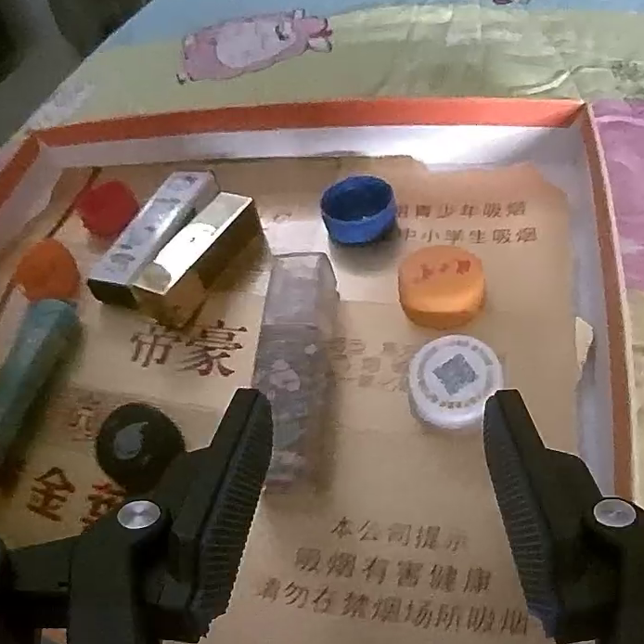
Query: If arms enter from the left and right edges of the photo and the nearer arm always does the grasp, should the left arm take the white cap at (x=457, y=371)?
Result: No
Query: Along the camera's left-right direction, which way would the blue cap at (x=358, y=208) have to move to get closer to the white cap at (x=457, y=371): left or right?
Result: Right
